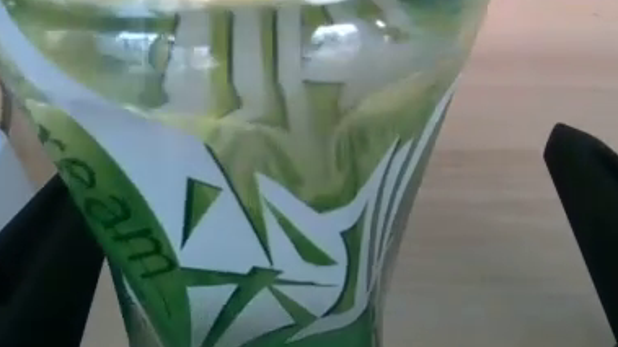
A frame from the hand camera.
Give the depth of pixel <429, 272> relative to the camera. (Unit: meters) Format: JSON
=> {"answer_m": 0.226}
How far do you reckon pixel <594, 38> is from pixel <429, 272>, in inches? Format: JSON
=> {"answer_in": 10.4}
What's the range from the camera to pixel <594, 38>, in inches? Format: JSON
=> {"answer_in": 15.2}
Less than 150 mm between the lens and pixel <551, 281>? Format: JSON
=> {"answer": false}
